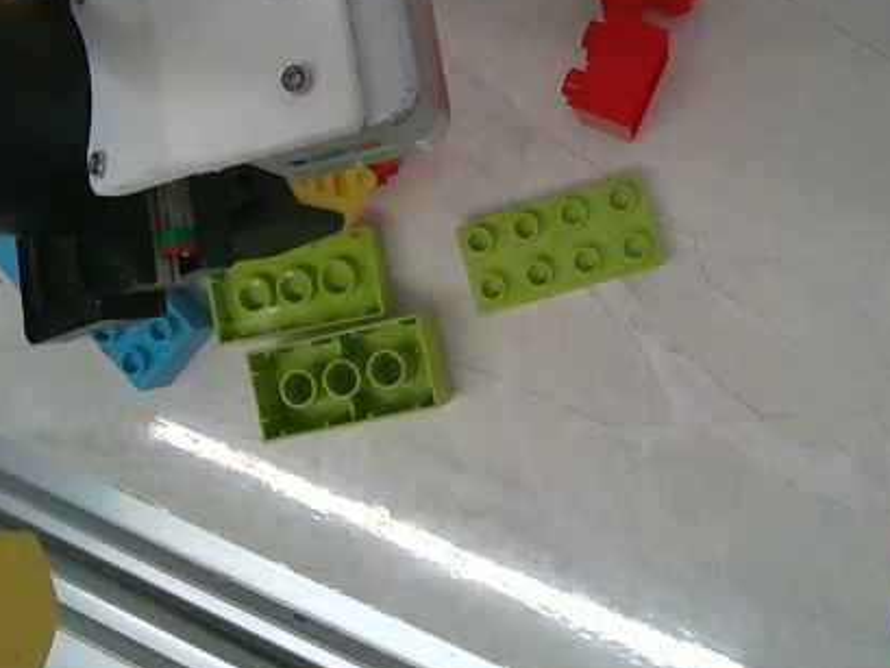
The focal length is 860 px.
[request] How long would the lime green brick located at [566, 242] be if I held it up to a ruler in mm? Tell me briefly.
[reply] Somewhere around 62 millimeters.
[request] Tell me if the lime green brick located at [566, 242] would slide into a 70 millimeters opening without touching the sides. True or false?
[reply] True
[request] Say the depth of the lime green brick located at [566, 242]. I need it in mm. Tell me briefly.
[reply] Roughly 281 millimeters.
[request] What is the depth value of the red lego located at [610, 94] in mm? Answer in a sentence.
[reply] The camera is 259 millimeters from the red lego located at [610, 94].
